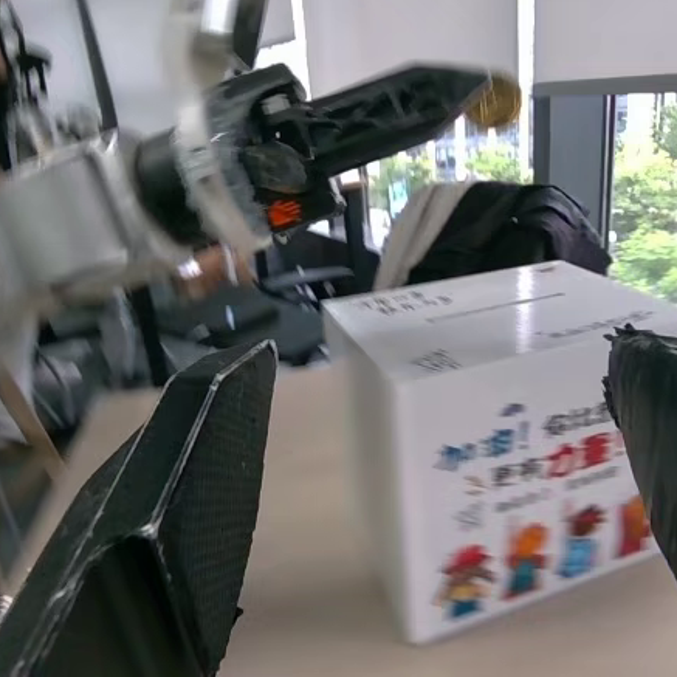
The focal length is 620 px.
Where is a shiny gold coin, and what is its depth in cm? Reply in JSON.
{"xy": [493, 101], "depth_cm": 24.7}
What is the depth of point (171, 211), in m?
0.238
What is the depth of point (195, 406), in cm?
7.4
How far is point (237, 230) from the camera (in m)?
0.223
